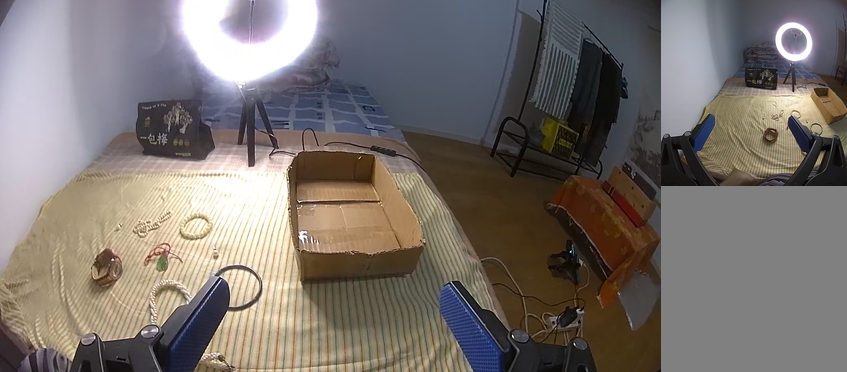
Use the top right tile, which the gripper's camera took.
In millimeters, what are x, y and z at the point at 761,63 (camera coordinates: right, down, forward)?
(116, -439, 1262)

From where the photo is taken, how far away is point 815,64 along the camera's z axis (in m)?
1.620

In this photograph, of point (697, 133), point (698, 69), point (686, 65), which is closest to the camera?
point (697, 133)

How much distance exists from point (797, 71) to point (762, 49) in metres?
0.594

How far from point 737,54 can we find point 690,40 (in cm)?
78.2

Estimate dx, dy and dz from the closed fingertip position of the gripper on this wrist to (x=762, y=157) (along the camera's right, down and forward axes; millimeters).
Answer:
(36, 201, 125)

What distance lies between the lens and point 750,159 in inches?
9.91

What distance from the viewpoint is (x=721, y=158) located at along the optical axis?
24.7 cm

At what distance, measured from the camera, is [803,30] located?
387 mm

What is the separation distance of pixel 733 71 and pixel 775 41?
0.583 metres

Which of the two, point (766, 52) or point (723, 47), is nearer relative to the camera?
point (723, 47)

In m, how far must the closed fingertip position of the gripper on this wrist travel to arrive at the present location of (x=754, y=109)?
0.343

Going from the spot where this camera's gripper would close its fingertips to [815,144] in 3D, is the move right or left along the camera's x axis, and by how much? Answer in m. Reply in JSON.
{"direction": "right", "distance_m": 0.058}

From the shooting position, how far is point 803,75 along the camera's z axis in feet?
2.818

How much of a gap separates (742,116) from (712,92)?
0.278 meters

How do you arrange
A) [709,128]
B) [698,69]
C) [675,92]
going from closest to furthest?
[709,128], [675,92], [698,69]

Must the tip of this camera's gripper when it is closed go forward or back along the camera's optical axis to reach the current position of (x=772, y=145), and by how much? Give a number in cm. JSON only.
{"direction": "forward", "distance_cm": 16.3}

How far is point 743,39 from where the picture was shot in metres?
1.216

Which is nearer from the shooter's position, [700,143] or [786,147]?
[700,143]

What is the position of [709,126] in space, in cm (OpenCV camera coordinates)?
(-5.1, 3.9, 8.8)

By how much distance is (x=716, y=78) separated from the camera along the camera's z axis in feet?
1.922

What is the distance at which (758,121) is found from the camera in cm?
39.6

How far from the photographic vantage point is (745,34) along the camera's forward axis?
1354 millimetres

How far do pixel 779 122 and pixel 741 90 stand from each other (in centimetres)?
35.5

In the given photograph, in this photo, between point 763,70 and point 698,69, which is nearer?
point 698,69

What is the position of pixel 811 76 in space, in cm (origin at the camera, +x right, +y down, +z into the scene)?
(64.7, -17.9, 83.6)

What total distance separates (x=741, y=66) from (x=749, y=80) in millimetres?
637
